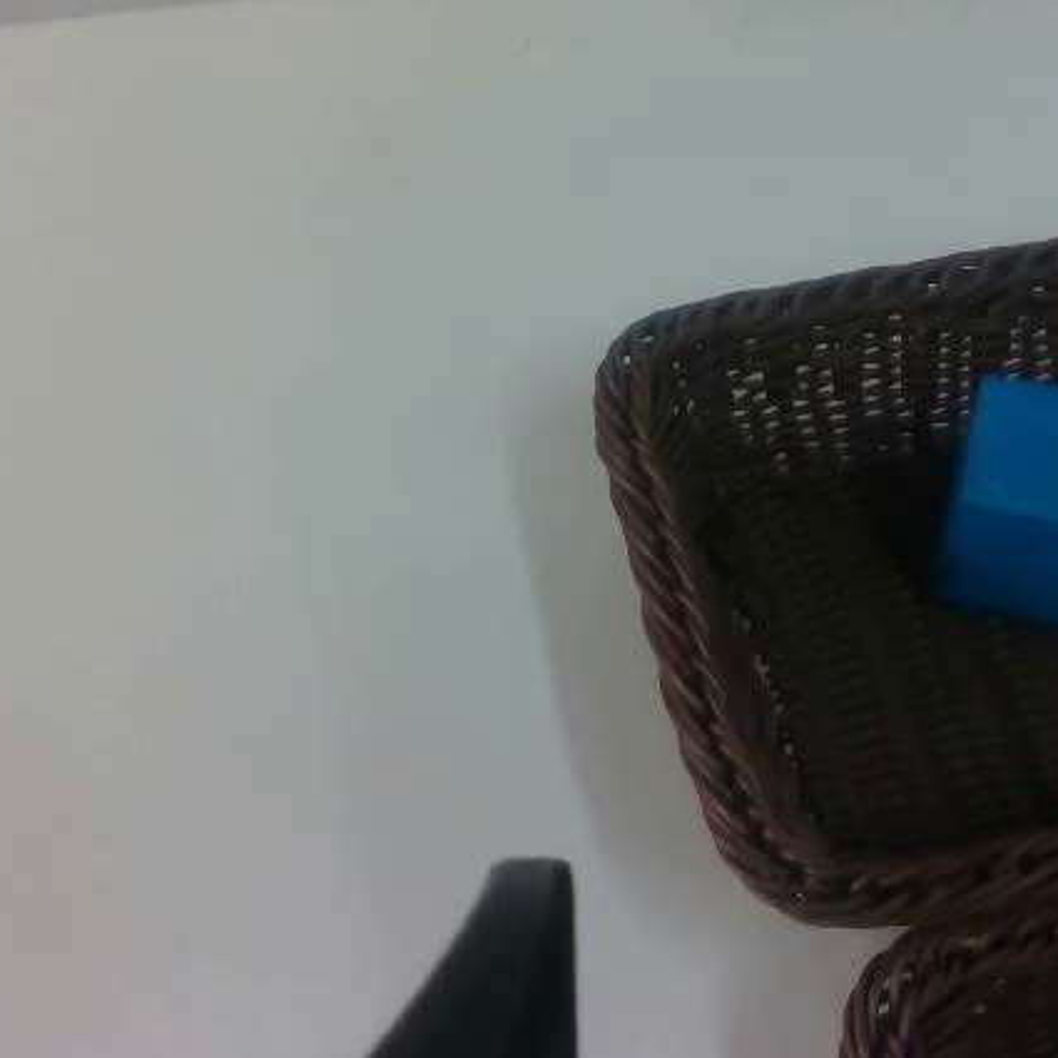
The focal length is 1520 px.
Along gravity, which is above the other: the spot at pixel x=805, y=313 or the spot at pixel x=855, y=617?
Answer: the spot at pixel x=805, y=313
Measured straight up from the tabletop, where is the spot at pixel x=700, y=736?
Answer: 7.0 cm
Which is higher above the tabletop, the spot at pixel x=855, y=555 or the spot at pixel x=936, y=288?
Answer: the spot at pixel x=936, y=288
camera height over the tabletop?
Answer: 42.2 cm
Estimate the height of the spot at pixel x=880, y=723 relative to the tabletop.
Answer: 1.6 cm
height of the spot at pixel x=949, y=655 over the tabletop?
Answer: 1.6 cm
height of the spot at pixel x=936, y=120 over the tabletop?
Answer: 0.0 cm
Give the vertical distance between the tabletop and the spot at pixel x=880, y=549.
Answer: 1.6 cm
